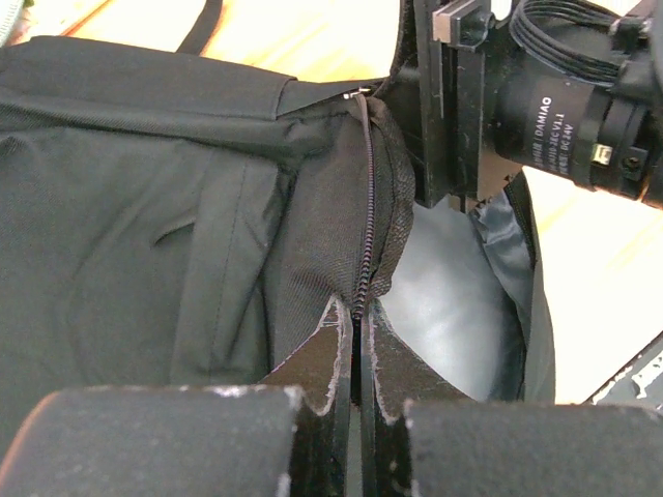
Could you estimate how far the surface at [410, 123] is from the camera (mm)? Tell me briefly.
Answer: Maybe 198 mm.
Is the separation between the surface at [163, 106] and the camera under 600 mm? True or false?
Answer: True.
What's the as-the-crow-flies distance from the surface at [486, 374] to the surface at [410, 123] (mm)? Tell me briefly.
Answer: Roughly 205 mm.
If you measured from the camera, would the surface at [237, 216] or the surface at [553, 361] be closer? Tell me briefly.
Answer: The closer one is the surface at [237, 216].
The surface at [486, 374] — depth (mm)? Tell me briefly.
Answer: About 318 mm from the camera.
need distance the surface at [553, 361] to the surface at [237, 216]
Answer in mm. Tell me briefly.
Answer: About 248 mm.
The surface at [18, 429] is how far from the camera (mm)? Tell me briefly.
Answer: Depth: 284 mm.
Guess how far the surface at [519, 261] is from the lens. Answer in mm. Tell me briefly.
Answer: I'd say 314 mm.
